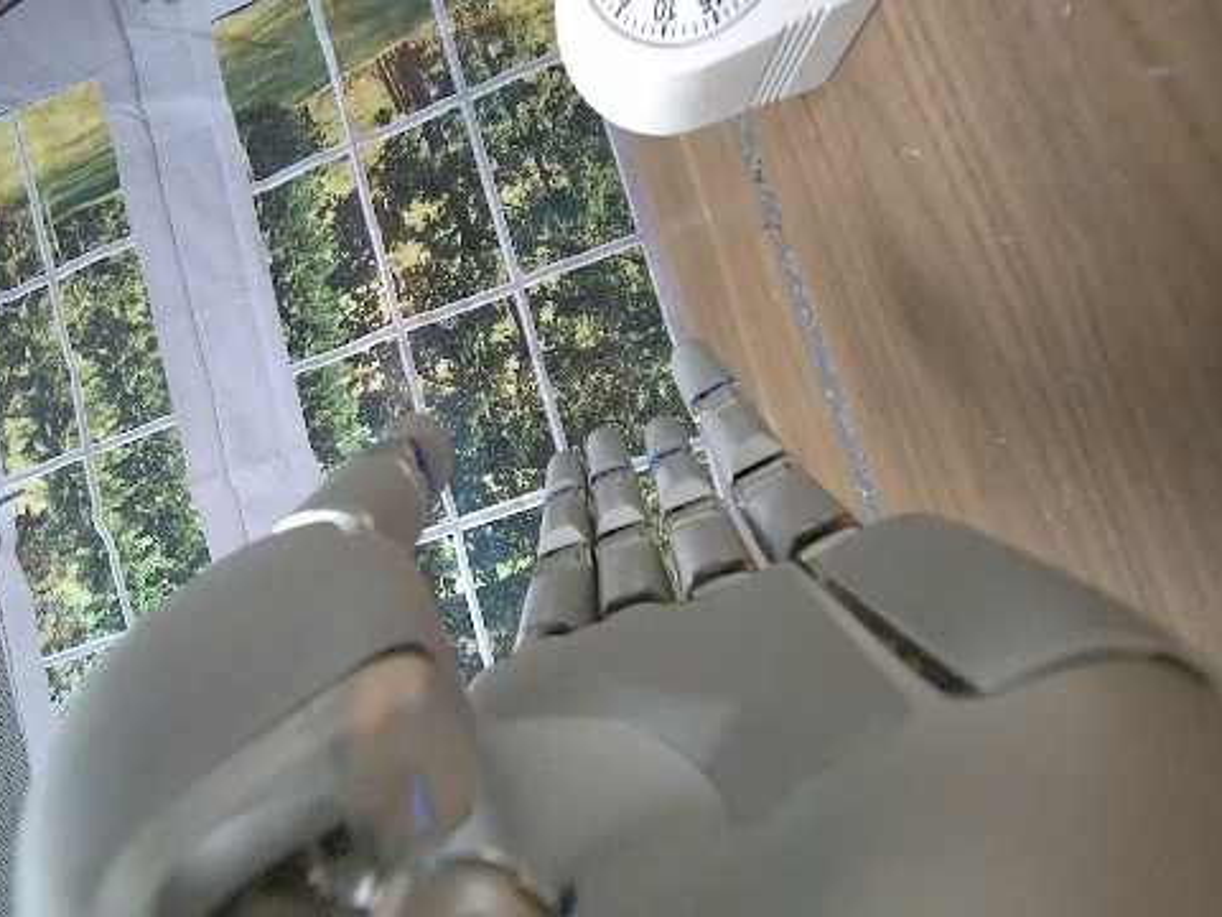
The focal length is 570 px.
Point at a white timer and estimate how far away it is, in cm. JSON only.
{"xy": [719, 52], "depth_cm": 17.2}
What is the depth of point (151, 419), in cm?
64.1
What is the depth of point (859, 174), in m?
0.200
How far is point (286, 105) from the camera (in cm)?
63.2
